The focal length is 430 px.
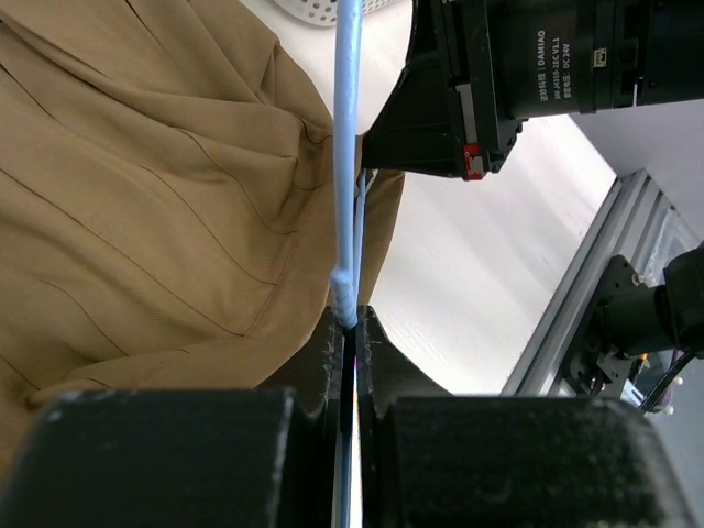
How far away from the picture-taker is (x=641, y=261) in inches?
21.38

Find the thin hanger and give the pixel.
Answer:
(349, 165)

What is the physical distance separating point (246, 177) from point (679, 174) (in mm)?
648

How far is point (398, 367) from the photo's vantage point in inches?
3.65

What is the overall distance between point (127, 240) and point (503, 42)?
20.0 cm

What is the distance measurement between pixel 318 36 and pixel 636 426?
0.437 m

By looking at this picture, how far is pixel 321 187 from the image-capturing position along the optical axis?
0.297 metres

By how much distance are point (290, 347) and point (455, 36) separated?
166mm

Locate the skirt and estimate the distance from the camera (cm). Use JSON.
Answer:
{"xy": [142, 187], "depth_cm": 22.2}

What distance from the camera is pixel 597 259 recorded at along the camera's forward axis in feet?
1.662

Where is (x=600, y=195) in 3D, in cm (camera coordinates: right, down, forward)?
(32.3, -8.4, 56.2)

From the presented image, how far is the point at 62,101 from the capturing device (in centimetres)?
23.2

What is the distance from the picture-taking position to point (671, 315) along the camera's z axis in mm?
388

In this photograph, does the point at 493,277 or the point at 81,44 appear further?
the point at 493,277

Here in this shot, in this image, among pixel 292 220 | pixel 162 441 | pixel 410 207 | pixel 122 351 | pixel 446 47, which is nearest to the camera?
pixel 162 441

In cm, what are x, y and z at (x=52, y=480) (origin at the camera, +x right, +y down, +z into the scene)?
(-2.2, 1.6, 3.1)

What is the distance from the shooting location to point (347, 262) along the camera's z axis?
111 millimetres

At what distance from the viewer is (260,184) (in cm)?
26.7

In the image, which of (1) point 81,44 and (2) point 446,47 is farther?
(1) point 81,44
